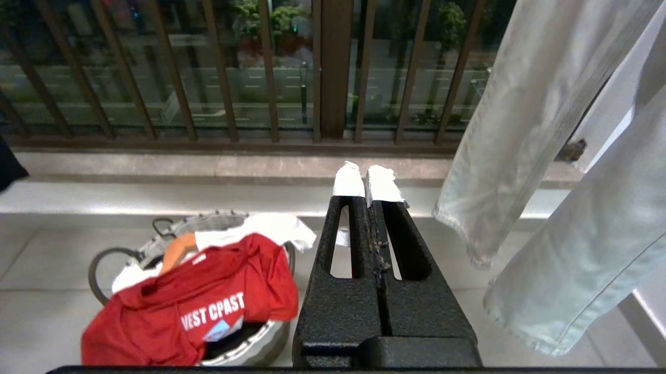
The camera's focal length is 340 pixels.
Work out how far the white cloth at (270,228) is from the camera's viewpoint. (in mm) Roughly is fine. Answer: ~769 millimeters.
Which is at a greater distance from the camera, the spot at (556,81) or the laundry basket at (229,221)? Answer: The laundry basket at (229,221).
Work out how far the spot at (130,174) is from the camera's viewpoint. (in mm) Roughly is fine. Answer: ~1009 millimeters.
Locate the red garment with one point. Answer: (207,296)
